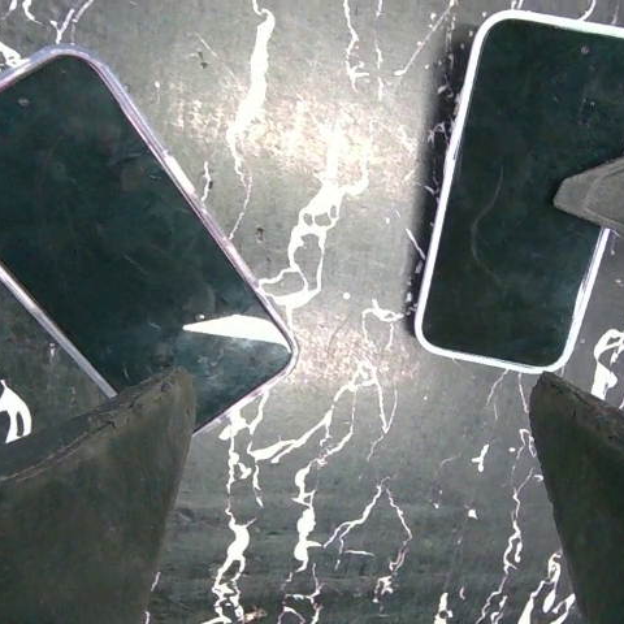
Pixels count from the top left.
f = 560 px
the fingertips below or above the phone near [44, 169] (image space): below
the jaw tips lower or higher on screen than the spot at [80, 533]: higher
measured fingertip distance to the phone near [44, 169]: 14.1 centimetres
